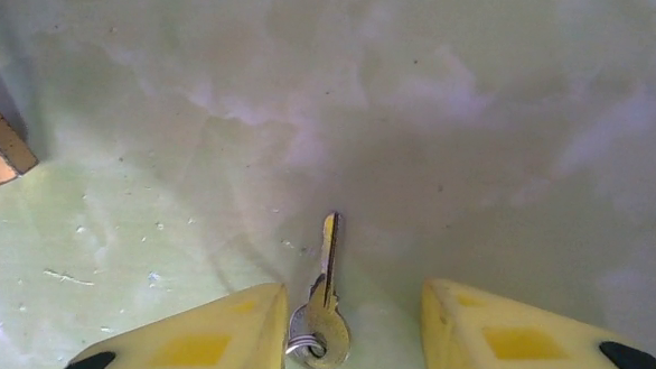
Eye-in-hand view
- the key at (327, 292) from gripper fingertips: 0.008 meters
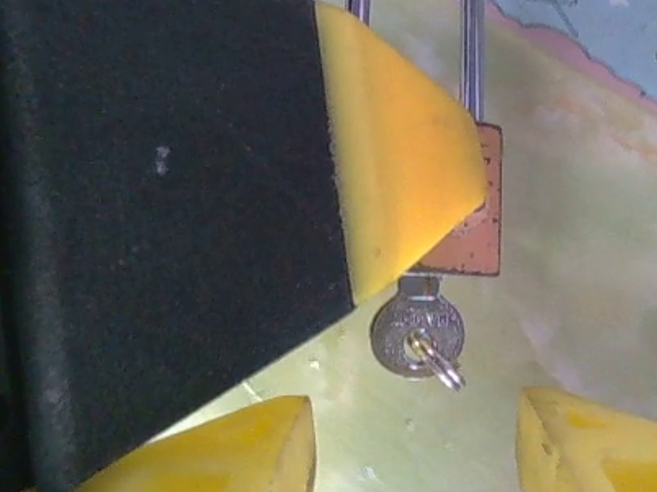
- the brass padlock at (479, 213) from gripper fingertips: 0.033 meters
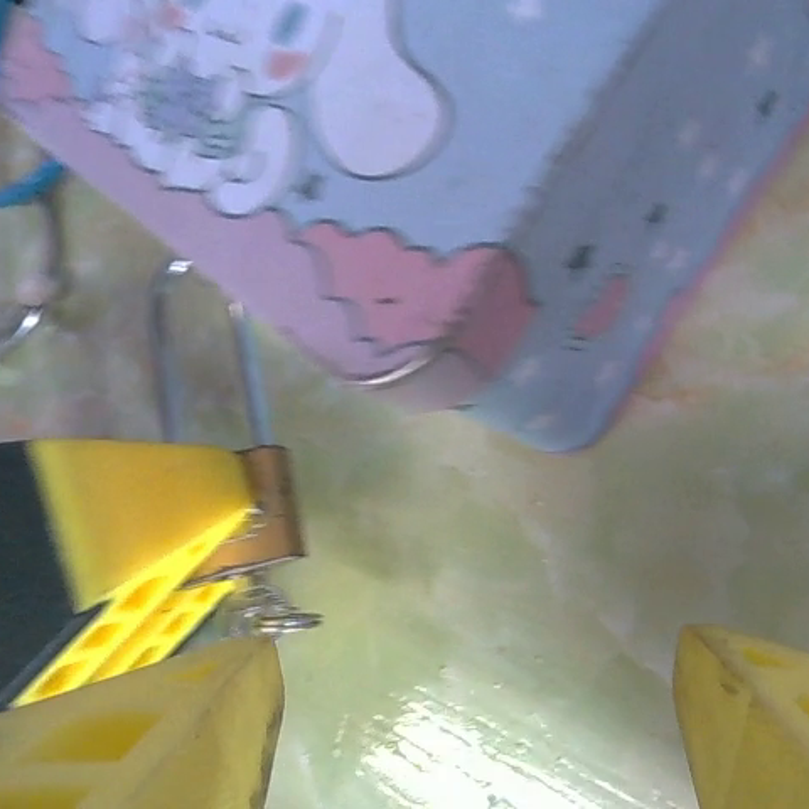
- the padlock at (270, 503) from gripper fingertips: 0.068 meters
